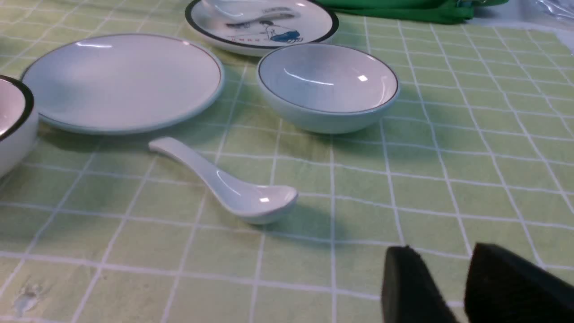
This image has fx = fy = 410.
Between the spot at pixel 430,122 and the cartoon plate @ 263,22, which is further from where the shot was taken? Answer: Probably the cartoon plate @ 263,22.
Let me know the depth of the pale bluish-green plate @ 123,81. Answer in centimeters. Answer: The depth is 39.1cm.
Out of the white spoon @ 224,184 and the shallow bowl @ 327,85, which is closer in? Answer: The white spoon is closer to the camera.
Depth of the spot at pixel 505,198 from the viewer in centimeters? Answer: The spot at pixel 505,198 sits about 32.4cm away.
What's nearer the camera in this picture, the spot at pixel 523,77 or the black-rimmed bowl @ 14,121? Answer: The black-rimmed bowl @ 14,121, it seems.
I'd like to know how much farther the spot at pixel 82,71 is than the spot at pixel 67,249 from where the camera is. Answer in centimeters. Answer: Close to 14.2cm.
Which is nearest the camera out of the spot at pixel 337,212 and the spot at pixel 339,90? Answer: The spot at pixel 337,212 is closer.
